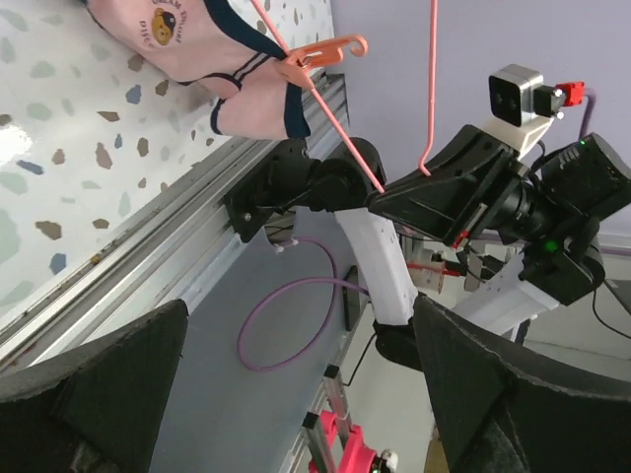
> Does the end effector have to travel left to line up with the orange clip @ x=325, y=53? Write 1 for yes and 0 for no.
0
